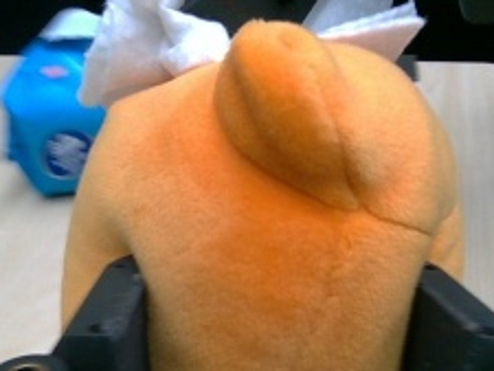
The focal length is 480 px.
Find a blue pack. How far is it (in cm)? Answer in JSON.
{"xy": [53, 128], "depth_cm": 26.7}
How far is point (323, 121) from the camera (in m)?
0.071
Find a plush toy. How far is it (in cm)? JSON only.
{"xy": [268, 183], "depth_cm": 7.7}
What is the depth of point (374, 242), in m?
0.075
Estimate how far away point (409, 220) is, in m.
0.077
